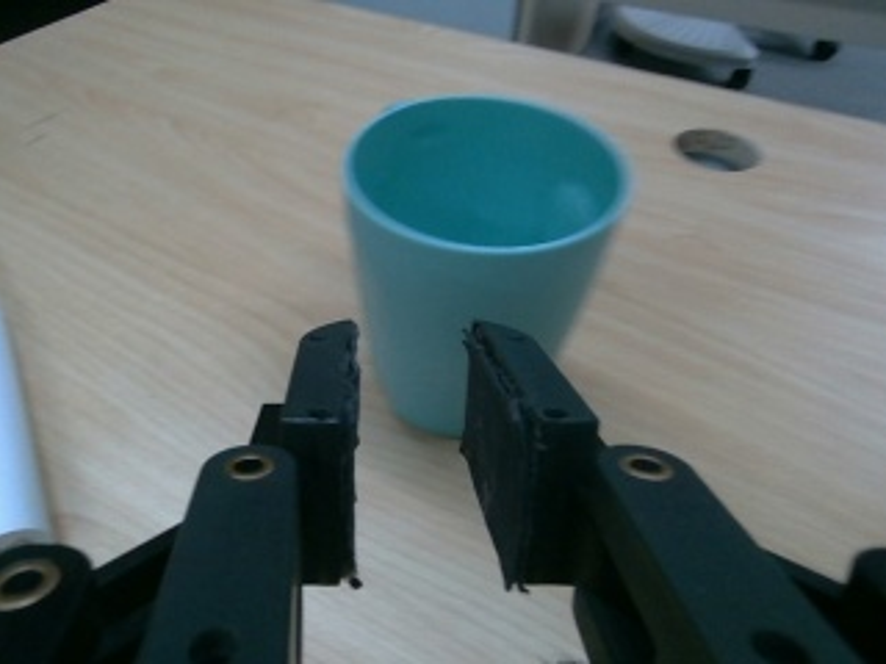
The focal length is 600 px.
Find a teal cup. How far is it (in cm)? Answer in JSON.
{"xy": [483, 250], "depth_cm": 15.8}
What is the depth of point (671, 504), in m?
0.063
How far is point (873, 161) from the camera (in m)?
0.358
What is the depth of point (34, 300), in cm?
29.4
